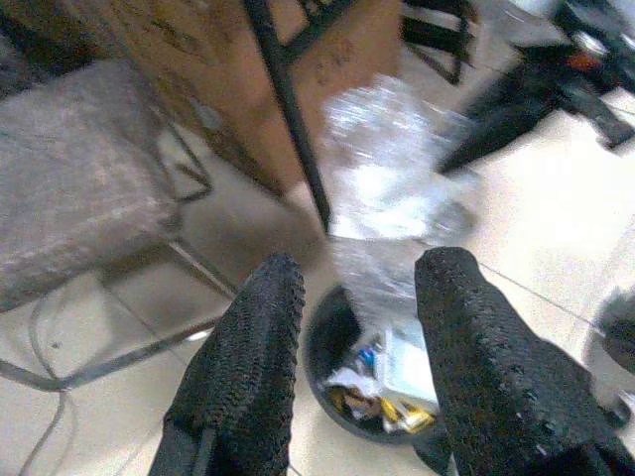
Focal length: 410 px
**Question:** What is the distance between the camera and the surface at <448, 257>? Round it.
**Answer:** 0.09 meters.

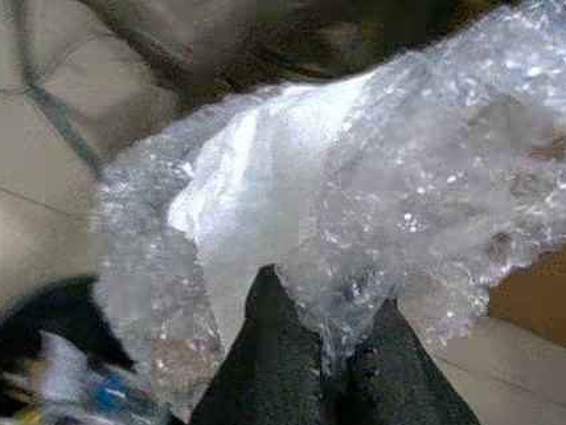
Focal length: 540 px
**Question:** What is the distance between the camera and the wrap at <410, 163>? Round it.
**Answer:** 0.08 meters.

